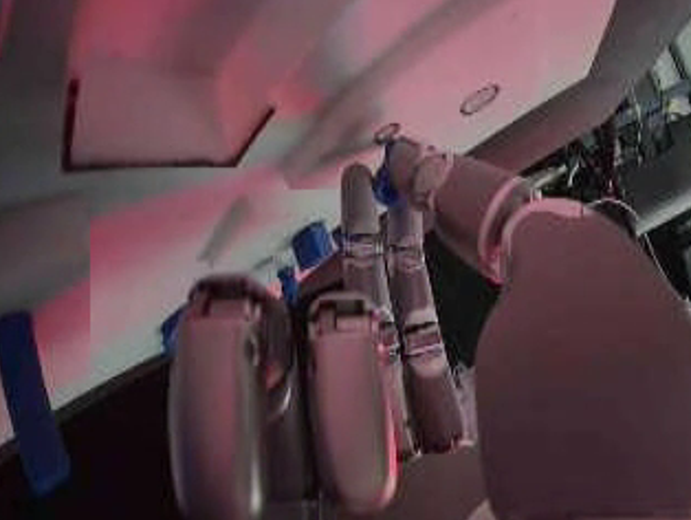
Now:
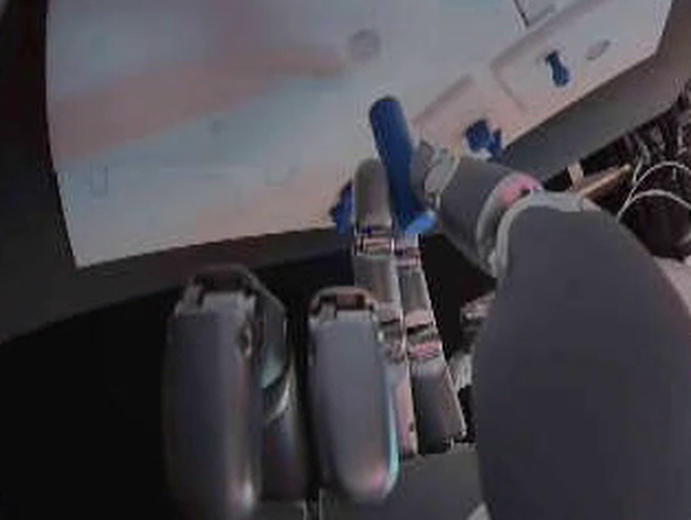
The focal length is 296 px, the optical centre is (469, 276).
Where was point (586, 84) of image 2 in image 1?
[482, 130]
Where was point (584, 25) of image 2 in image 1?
[435, 71]
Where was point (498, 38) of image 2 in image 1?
[256, 142]
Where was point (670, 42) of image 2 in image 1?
[607, 62]
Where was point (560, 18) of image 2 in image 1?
[373, 73]
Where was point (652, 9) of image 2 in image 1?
[579, 22]
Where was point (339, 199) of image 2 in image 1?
[167, 330]
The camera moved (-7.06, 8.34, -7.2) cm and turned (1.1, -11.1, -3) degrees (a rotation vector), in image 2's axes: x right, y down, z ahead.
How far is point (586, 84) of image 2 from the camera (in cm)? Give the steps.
Same point in image 1: (482, 130)
Lens distortion: too large to triangulate
Depth by eye ≈ 28.0 cm
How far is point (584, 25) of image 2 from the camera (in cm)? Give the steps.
Same point in image 1: (435, 71)
Lens distortion: too large to triangulate
Depth by eye ≈ 17.0 cm
